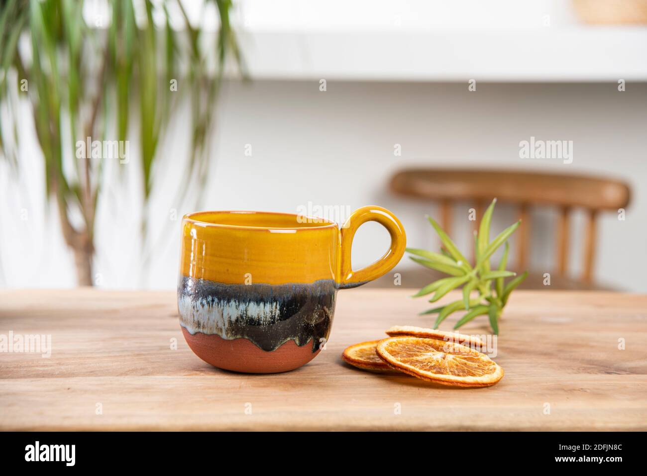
Q1. What's the biggest dimension of the ceramic mug @ [269, 284]? I need it in cm. Number only.
A1. 13.4

Q2. Could you tell me the width of the dracaena plant @ [470, 275]? I need it in cm. Number only.
A2. 8.1

Q3. Would you say the wooden chair @ [524, 199] or the ceramic mug @ [269, 284] is farther from the camera?
A3. wooden chair

Q4. Looking at this picture, how long is the dried orange slice @ [439, 361]? I need it in cm. Number only.
A4. 7.5

Q5. Depth-wise, the dried orange slice @ [439, 361] or the dracaena plant @ [470, 275]: which comes first?
A5. dried orange slice

